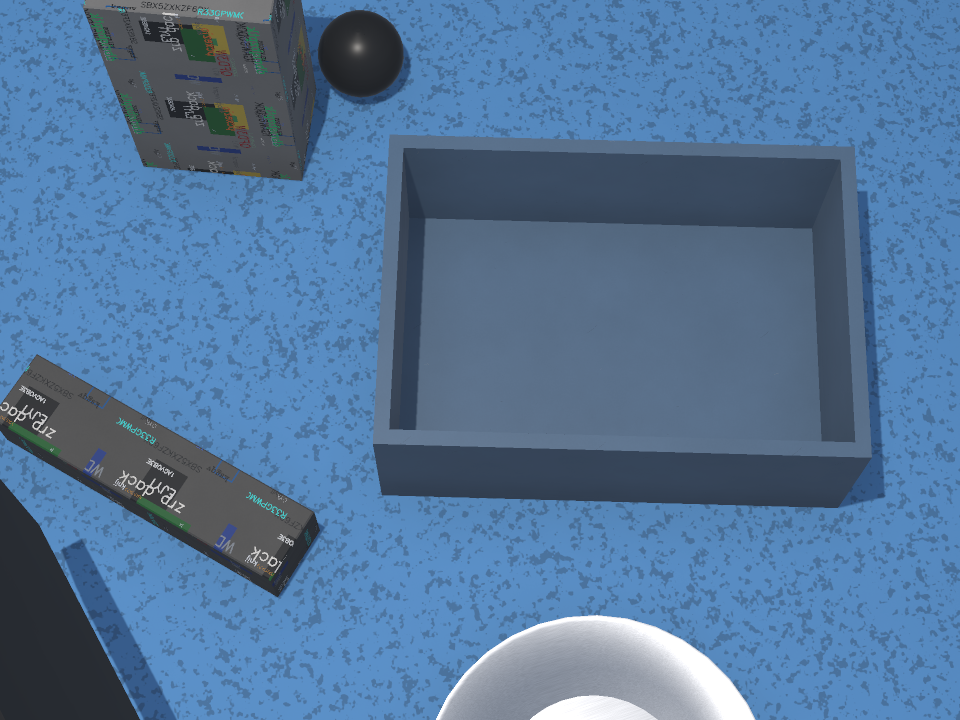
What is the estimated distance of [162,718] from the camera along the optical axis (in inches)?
36.21

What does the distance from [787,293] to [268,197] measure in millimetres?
309

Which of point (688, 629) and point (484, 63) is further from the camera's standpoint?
point (484, 63)

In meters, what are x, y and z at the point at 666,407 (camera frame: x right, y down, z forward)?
(0.105, 0.027, 0.980)

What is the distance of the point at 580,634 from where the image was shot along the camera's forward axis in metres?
0.918

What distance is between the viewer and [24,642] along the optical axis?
1.794 feet

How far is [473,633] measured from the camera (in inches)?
36.87

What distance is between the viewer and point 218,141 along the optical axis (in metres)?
0.998

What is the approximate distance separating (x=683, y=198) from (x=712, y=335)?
80mm

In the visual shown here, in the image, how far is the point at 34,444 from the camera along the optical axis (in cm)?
93.8

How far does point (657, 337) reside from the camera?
3.267 feet

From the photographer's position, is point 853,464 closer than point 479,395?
Yes

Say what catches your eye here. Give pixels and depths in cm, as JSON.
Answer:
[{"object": "ball", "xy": [360, 53], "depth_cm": 101.2}]

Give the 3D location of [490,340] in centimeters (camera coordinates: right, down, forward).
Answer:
(0.6, -1.1, 99.5)

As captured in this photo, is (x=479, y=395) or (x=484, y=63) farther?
(x=484, y=63)

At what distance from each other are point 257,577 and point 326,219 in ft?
0.739

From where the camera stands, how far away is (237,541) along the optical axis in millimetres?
916

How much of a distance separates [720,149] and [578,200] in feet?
0.307
